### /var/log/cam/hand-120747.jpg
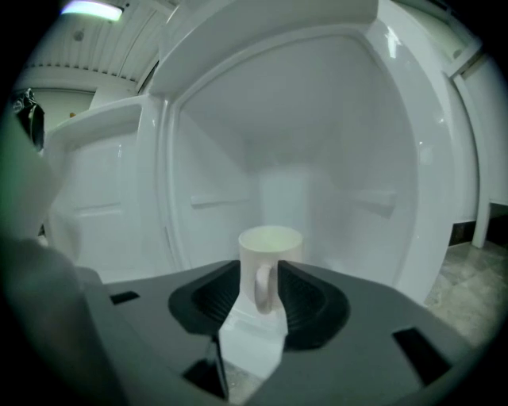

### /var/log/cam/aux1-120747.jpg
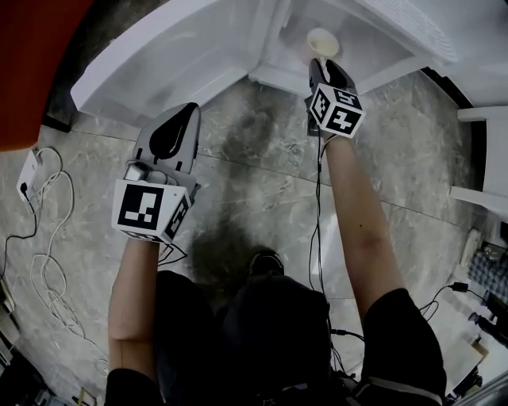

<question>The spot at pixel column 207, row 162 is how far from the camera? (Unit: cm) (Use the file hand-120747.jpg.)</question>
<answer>17.9</answer>
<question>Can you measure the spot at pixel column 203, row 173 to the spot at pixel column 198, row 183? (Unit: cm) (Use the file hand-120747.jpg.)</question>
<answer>1.7</answer>
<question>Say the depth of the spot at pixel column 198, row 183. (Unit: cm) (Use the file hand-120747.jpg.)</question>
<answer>16.7</answer>
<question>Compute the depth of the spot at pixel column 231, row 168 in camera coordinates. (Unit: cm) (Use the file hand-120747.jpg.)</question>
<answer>22.2</answer>
